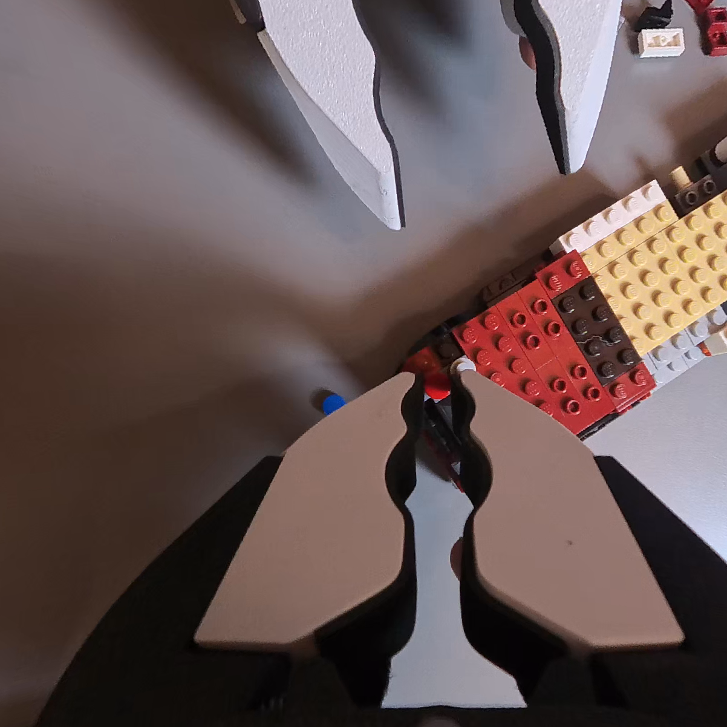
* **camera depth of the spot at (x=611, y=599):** 6.1 centimeters
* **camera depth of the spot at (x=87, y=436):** 17.6 centimeters
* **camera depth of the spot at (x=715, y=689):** 4.8 centimeters
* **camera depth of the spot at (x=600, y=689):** 5.3 centimeters
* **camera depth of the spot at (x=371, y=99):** 13.0 centimeters
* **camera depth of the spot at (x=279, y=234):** 18.1 centimeters
